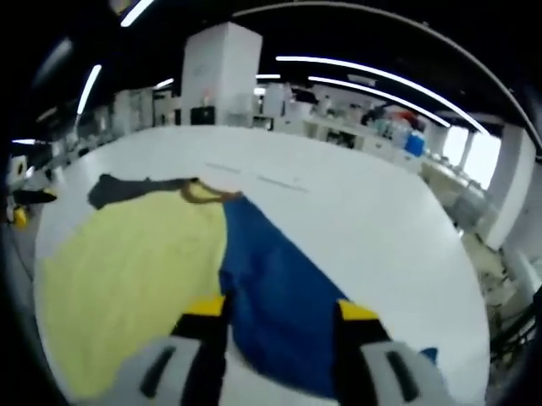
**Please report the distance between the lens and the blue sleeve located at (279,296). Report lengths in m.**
0.168 meters

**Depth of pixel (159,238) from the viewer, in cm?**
21.2 centimeters

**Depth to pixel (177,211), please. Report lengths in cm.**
26.4 centimeters

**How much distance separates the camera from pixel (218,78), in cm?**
192.9 centimeters

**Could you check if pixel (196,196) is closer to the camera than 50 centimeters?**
yes

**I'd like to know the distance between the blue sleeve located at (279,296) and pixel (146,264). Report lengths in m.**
0.167 meters

